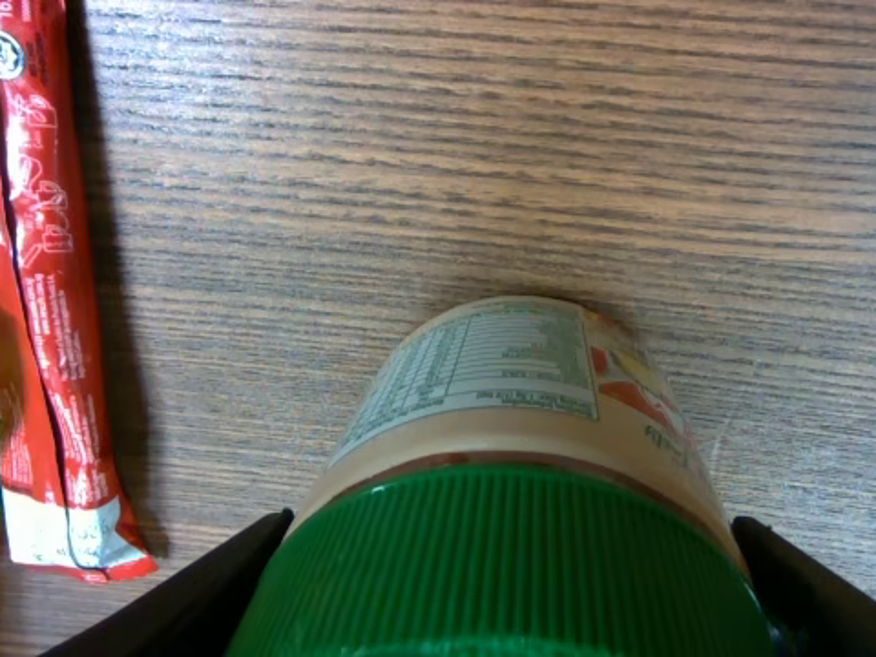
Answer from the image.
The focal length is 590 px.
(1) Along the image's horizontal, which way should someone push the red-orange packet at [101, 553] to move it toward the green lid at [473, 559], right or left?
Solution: Right
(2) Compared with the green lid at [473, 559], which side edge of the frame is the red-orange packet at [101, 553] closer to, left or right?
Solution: Left
